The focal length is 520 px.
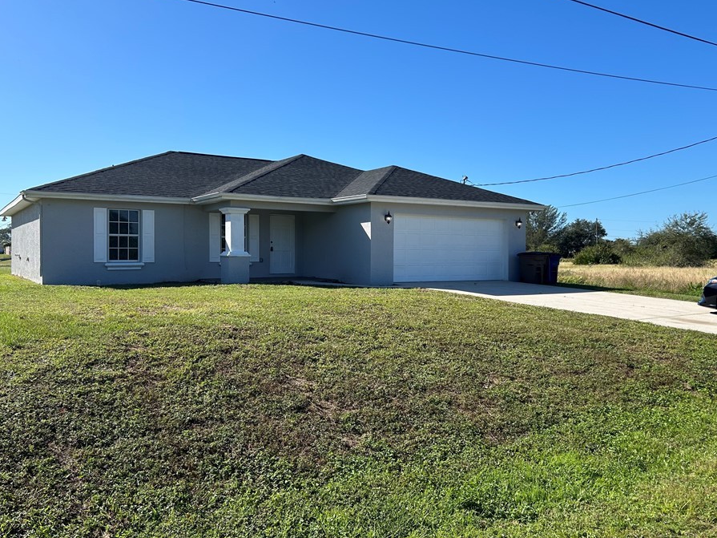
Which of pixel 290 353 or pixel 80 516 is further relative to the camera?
pixel 290 353

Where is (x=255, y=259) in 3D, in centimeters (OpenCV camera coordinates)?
(-328, -31, 1644)

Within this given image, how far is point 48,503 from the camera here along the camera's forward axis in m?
3.36

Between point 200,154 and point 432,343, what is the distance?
14.3m

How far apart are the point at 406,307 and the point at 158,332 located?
14.1ft

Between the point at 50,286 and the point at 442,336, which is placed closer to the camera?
the point at 442,336

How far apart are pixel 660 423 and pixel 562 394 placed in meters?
0.94

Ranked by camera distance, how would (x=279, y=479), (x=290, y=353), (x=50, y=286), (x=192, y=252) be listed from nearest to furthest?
(x=279, y=479) < (x=290, y=353) < (x=50, y=286) < (x=192, y=252)

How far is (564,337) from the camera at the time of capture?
7646mm

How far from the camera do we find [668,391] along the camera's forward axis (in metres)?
6.14

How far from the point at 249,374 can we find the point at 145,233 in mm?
10565

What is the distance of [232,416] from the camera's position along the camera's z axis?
4584mm

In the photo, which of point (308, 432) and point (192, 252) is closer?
point (308, 432)

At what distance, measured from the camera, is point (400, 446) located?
4.48m

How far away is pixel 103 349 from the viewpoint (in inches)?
214

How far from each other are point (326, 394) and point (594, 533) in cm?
259

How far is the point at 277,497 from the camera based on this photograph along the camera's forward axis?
3.67 meters

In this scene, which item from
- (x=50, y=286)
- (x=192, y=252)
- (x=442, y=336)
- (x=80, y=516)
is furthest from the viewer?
(x=192, y=252)

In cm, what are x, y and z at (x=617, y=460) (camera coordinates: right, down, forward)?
(223, 165, 454)

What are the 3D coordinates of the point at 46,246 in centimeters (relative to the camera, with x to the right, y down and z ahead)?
(-813, -58, 1325)

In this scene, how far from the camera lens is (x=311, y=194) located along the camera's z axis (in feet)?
49.3

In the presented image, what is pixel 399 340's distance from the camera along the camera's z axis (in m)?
6.85

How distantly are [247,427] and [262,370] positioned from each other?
1.05 metres
